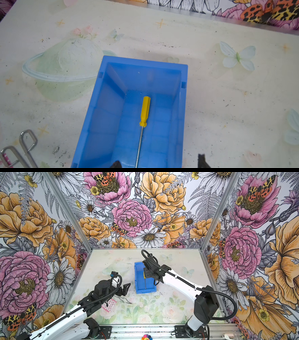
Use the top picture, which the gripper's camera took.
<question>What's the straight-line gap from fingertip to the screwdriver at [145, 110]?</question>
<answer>18.3cm</answer>
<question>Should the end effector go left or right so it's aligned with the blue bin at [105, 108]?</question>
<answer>left</answer>
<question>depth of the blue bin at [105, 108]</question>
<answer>21.3cm</answer>
